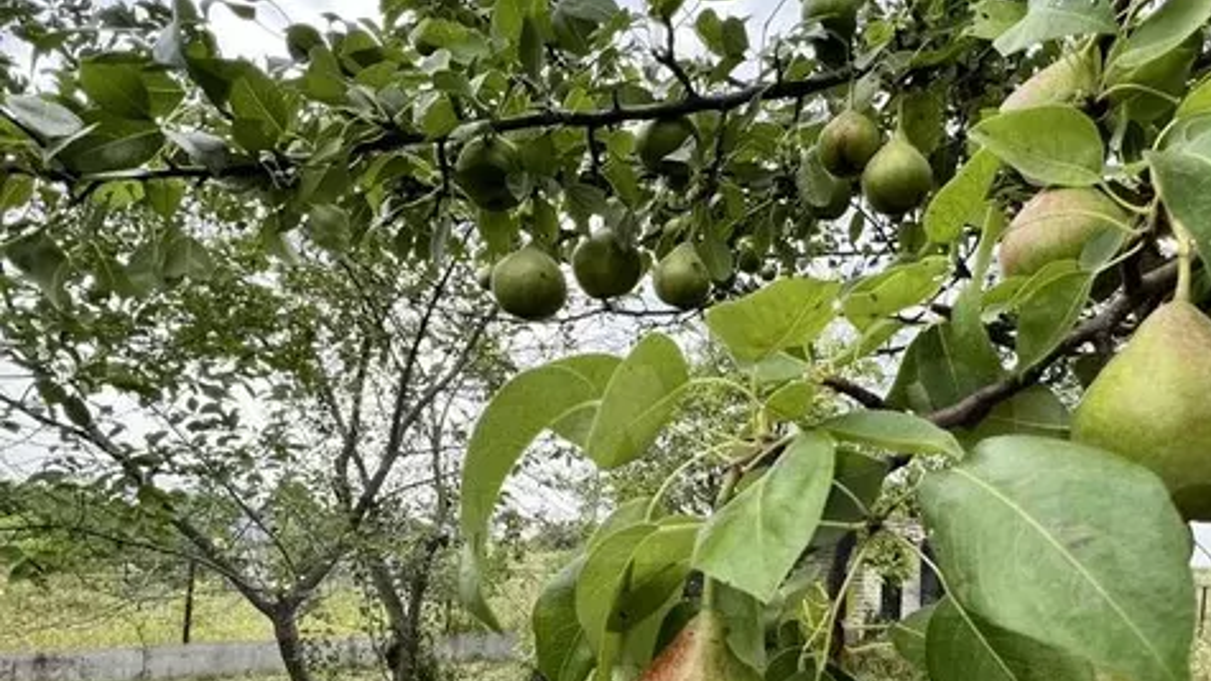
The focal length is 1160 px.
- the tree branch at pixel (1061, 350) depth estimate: 15 inches
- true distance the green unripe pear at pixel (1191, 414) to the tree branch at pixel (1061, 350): 3 inches
